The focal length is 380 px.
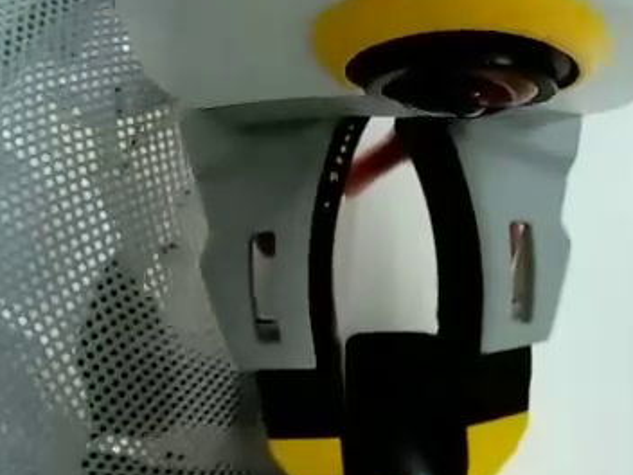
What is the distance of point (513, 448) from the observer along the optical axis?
87 millimetres

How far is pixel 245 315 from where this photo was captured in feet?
0.280

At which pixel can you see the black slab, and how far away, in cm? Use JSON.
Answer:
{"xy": [403, 385], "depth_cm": 11.8}

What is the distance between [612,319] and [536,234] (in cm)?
11.5

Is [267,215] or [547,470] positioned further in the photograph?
[547,470]

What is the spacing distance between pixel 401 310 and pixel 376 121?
10.7cm

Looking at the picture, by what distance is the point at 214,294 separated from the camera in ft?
0.280

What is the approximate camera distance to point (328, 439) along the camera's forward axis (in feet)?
0.295

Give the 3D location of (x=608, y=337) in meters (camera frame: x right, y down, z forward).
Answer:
(0.134, 0.043, 0.134)

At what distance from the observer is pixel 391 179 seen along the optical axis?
18.0cm

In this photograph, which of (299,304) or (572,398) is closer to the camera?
(299,304)

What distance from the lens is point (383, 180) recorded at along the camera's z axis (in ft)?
0.590

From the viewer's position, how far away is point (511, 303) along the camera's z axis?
8.0cm

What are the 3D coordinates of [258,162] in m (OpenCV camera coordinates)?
(-0.012, -0.015, 0.076)

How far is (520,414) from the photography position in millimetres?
86

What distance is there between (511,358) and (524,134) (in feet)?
0.185

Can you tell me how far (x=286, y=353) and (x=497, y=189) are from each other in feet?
0.198
